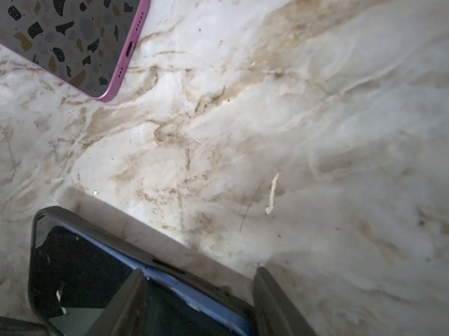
Tell the distance of the fingers tips to the pink phone located at column 70, row 29.
17 centimeters
